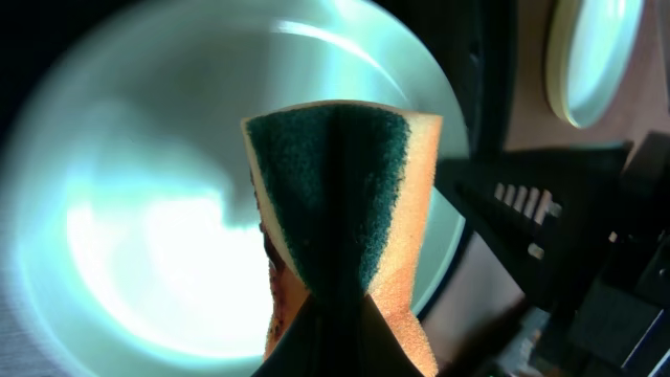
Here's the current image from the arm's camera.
Input: The spot at pixel (x=497, y=328) and the spot at pixel (x=118, y=171): distance? (in centimeters) Number only.
Output: 46
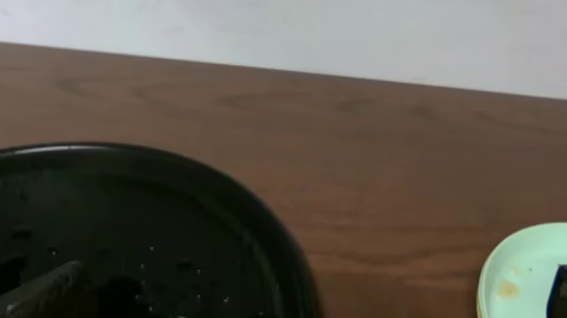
Input: The spot at pixel (x=189, y=10) and the spot at pixel (x=452, y=159): distance? (in centimeters) Number only.
Output: 37
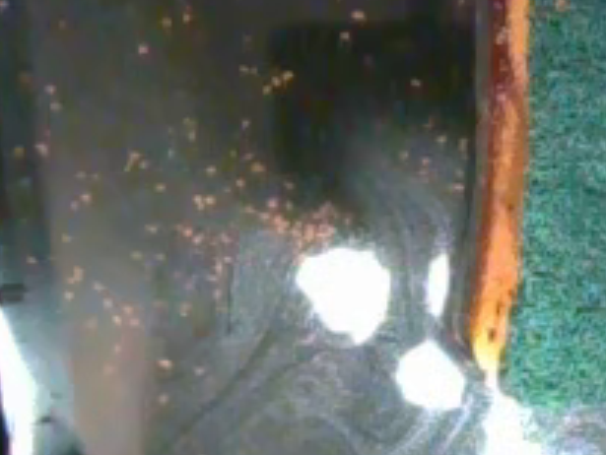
Input: The spot at pixel (x=45, y=143) and the spot at pixel (x=427, y=382): distance? (in centimeters) Number only.
Output: 7
